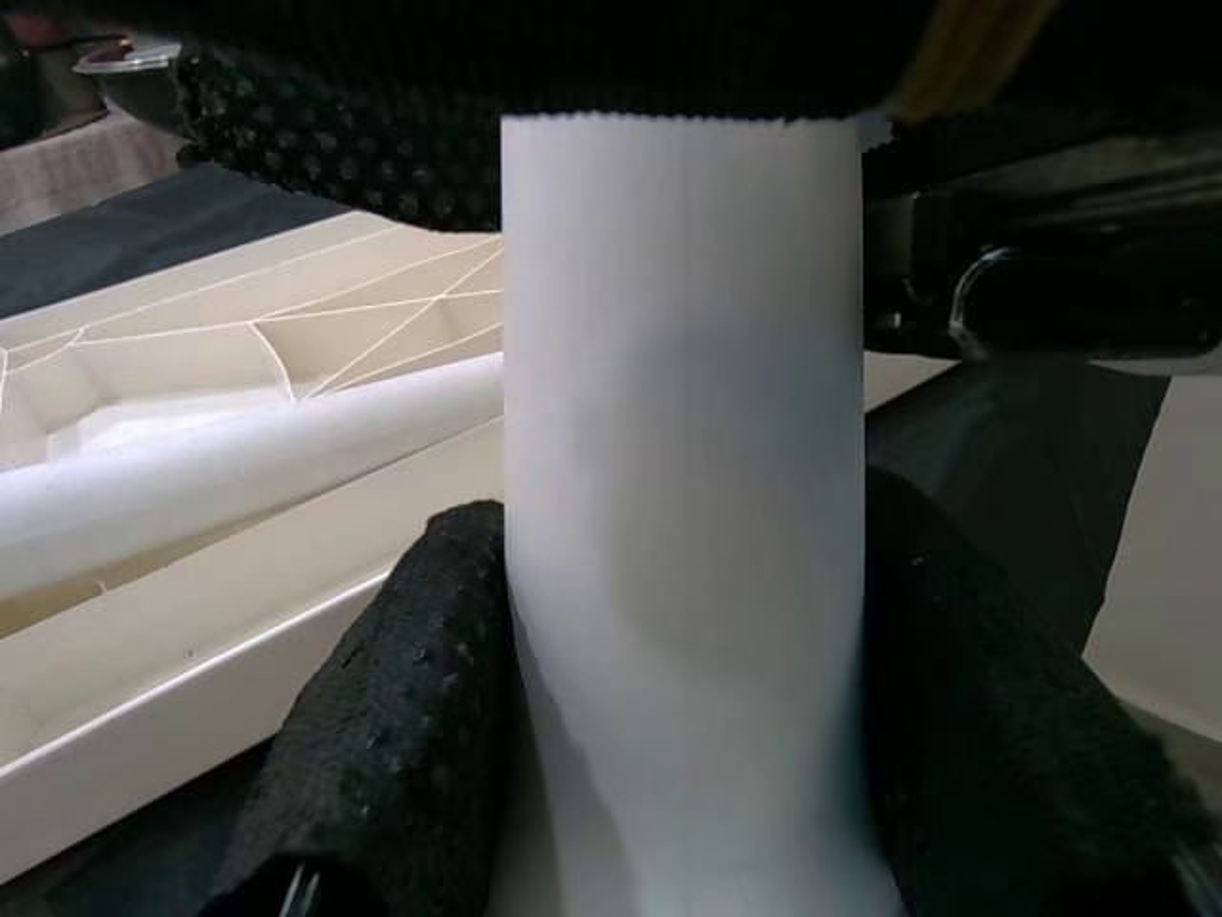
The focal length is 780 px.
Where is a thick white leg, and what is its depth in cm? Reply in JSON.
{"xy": [684, 314], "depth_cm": 6.5}
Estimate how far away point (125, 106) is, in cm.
91.8
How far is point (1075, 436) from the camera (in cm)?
31.2
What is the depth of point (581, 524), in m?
0.068
